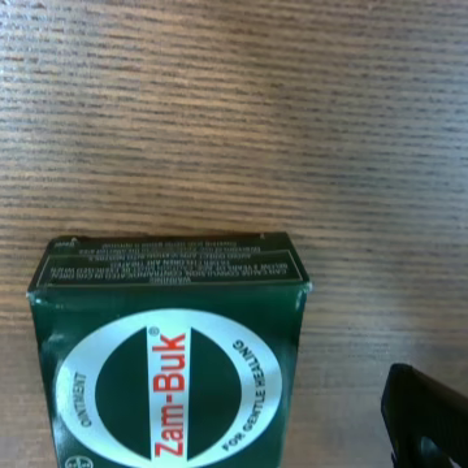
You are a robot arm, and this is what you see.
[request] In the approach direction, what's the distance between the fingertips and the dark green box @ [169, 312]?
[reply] 0.6 cm
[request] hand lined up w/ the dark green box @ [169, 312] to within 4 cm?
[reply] yes
